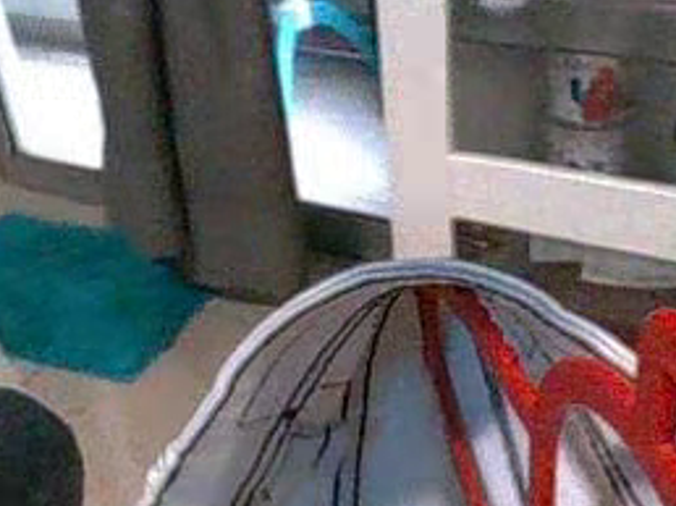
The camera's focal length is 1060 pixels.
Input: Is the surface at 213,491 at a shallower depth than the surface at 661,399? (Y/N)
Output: N
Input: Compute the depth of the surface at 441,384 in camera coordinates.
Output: 9.4 in
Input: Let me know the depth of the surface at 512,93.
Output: 38.0 in
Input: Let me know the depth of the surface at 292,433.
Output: 9.7 in
